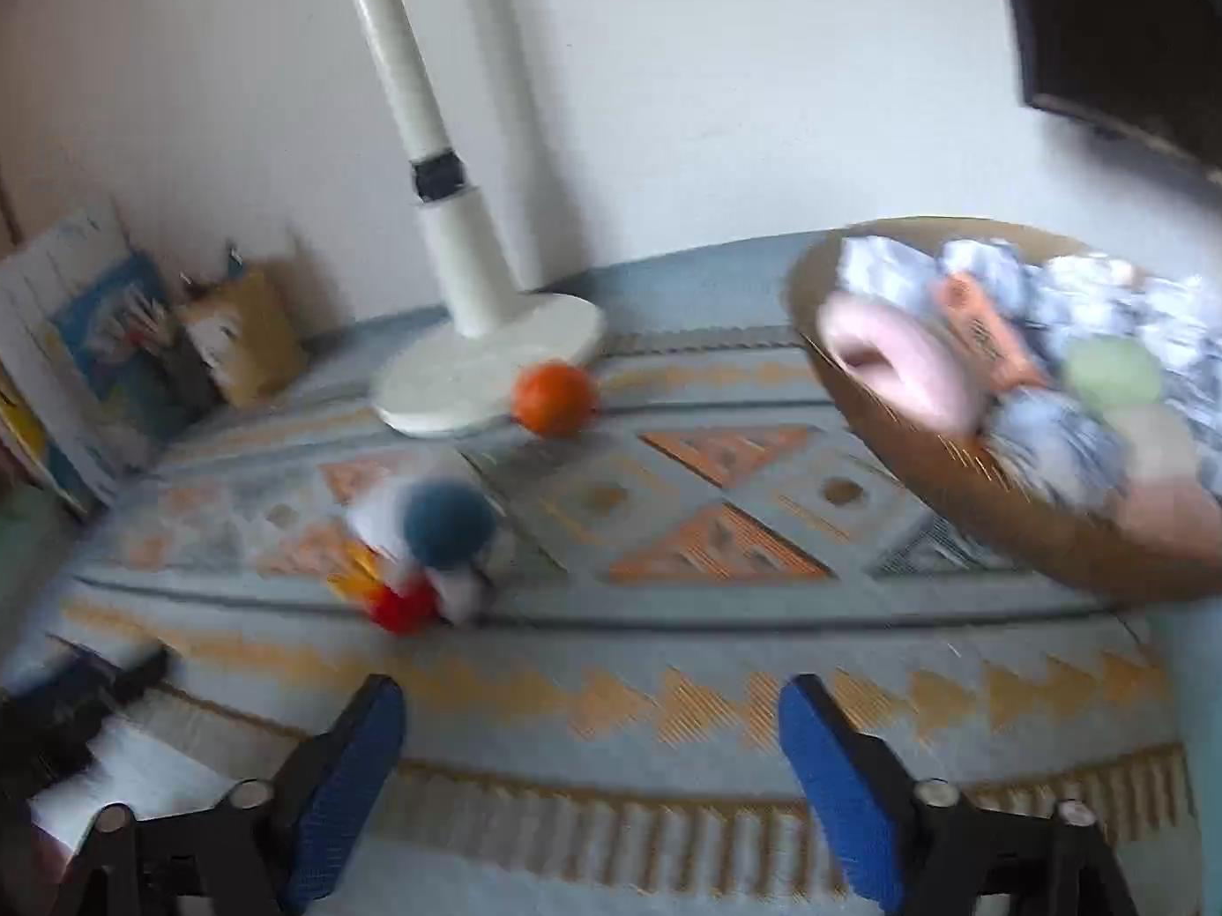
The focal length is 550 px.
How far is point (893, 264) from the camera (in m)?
0.189
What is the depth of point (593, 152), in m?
0.316
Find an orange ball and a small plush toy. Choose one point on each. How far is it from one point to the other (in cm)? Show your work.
Orange ball: pixel (553, 398), depth ≈ 25.2 cm
Small plush toy: pixel (432, 546), depth ≈ 19.6 cm
Offset across the image ≈ 8.0 cm
Depth offset = 25.2 − 19.6 = 5.6 cm
Straight-line distance = √(offset across the image² + depth offset²) = √(8.0² + 5.6²) = 9.8 cm
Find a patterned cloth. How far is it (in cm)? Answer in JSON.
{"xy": [758, 907], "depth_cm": 11.4}
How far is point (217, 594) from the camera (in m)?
0.259
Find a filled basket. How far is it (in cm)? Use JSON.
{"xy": [917, 456], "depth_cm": 12.9}
